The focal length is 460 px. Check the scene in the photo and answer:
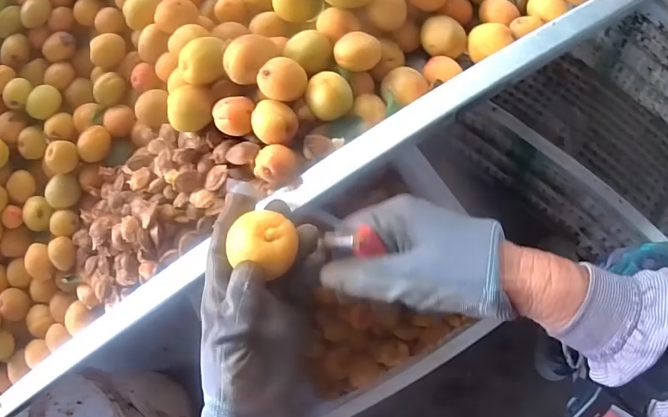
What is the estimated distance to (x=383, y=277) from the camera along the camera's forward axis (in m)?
0.255

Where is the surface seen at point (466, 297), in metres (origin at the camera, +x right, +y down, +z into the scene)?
(0.074, 0.048, 0.245)

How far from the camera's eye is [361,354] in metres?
0.686

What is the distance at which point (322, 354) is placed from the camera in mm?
722

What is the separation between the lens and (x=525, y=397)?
682 millimetres

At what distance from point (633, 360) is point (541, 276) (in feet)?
0.269

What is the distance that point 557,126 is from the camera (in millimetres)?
768

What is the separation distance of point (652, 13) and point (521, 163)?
351 millimetres

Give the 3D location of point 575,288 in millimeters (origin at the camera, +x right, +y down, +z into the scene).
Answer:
(140, 42, 235)

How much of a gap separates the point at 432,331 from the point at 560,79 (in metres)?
0.546

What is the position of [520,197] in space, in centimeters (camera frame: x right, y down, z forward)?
(32.6, -2.6, 75.4)

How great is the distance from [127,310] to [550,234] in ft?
2.253

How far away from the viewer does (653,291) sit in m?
0.231

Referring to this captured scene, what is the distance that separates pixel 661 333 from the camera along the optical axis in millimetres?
213

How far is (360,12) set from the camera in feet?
1.320

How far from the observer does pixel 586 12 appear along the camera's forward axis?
1.132 feet
